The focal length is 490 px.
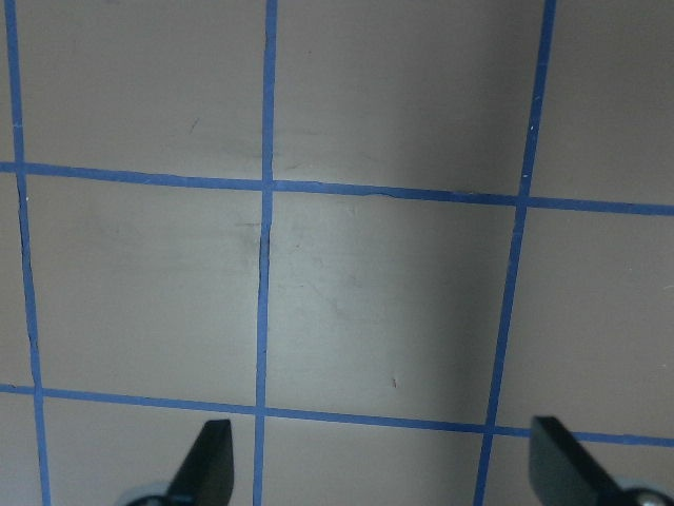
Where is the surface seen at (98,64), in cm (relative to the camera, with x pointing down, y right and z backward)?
(-17.1, -22.3, -44.5)

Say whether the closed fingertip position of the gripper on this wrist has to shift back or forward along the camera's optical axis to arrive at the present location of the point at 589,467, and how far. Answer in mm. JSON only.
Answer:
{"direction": "back", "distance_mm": 45}

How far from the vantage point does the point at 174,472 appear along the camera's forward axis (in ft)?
1.758

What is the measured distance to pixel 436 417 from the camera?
1.663ft

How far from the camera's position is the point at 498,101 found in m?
0.437

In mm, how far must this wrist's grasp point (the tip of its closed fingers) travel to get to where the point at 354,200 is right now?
320

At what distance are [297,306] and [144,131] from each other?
22.1 cm

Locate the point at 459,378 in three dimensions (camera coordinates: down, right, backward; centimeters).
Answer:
(12.9, 12.0, -49.6)

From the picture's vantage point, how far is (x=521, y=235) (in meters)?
0.462

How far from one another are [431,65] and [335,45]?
87mm

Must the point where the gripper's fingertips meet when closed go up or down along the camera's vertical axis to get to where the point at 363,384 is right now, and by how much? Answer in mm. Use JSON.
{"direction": "down", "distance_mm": 78}

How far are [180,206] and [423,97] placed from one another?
250 millimetres

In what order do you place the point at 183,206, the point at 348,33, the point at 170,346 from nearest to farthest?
the point at 348,33 → the point at 183,206 → the point at 170,346

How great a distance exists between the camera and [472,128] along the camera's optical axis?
17.43 inches

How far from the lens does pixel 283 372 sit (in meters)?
0.503

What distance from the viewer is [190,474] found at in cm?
11.5

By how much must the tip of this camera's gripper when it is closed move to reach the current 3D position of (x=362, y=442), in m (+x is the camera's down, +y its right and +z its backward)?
(0.143, 0.010, -0.356)

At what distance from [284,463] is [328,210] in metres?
0.279

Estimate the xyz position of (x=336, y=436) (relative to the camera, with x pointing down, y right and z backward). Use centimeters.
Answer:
(19.6, -0.6, -51.7)

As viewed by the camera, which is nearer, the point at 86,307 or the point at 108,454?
the point at 86,307

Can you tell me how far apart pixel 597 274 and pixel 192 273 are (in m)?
0.394

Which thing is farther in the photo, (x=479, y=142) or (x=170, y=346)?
(x=170, y=346)

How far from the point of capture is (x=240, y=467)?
1.740 feet

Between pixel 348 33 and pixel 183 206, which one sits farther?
pixel 183 206

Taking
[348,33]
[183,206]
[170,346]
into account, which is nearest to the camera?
[348,33]

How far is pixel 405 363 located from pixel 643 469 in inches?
10.95

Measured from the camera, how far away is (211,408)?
51.6 cm
